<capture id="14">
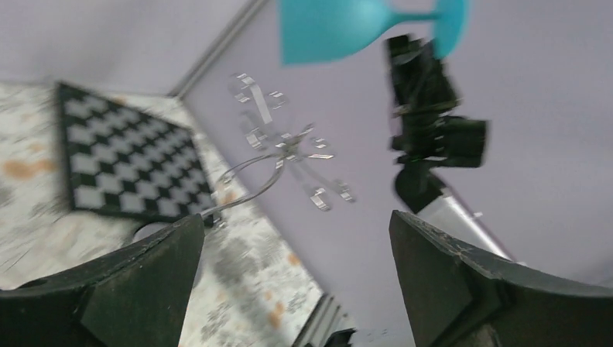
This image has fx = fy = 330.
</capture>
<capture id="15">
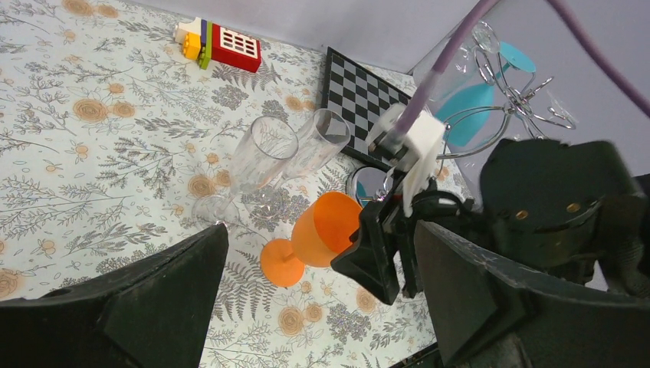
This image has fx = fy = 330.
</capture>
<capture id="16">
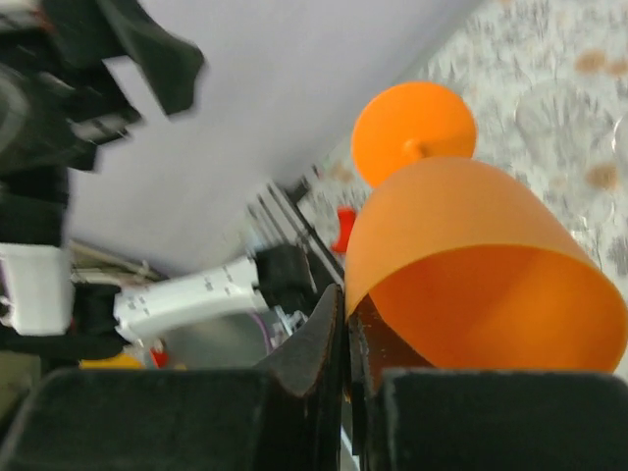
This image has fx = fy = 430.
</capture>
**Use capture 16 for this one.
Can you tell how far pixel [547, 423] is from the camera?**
0.029 meters

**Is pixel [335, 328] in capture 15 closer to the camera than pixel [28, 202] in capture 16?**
No

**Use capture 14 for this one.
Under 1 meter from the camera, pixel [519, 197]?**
Yes

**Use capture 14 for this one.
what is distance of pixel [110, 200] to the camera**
0.554 meters

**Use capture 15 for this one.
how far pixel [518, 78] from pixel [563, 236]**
0.438 meters

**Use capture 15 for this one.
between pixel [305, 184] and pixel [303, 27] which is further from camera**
Pixel [303, 27]

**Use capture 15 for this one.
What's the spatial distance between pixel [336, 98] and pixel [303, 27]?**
0.196 meters

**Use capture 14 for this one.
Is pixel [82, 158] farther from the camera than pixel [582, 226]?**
No

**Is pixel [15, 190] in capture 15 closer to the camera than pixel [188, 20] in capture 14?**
Yes

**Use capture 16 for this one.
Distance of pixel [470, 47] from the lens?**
0.696 meters

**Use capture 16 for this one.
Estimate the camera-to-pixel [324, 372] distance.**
0.075 meters

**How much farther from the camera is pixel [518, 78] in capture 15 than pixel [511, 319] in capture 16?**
0.356 meters

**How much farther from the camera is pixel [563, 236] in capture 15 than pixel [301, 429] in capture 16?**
0.116 meters

